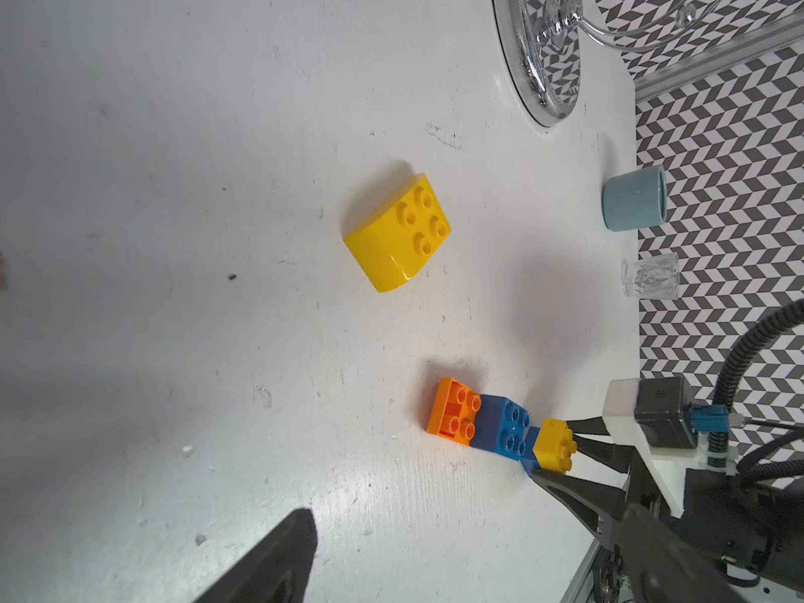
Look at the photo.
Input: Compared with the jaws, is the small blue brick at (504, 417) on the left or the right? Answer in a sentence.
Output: Pretty sure it's right.
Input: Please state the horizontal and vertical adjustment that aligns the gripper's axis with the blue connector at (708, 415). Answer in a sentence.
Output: In the gripper frame, pointing the fingers straight at the blue connector at (708, 415) calls for a shift of 15.3 cm to the right and 4.8 cm down.
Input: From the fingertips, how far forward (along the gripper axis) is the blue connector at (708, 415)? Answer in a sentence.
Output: It's 9.1 cm.
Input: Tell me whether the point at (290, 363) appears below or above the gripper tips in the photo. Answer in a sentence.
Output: In the photo, the point at (290, 363) is above the gripper tips.
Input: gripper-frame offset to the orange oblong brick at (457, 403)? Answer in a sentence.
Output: It's 0.7 cm to the right, 4.5 cm down and 9.8 cm forward in the gripper's frame.
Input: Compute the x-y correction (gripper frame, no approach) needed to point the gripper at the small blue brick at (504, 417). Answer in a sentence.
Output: In the gripper's own frame, pointing the fingers straight at the small blue brick at (504, 417) calls for a shift of 3.6 cm to the right and 5.8 cm down.
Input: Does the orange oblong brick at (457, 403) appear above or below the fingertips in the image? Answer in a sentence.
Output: The orange oblong brick at (457, 403) appears above the fingertips in the image.
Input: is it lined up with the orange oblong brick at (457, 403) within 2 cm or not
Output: No.
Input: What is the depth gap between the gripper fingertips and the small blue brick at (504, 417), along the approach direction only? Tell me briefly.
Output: Approx. 10.1 cm.
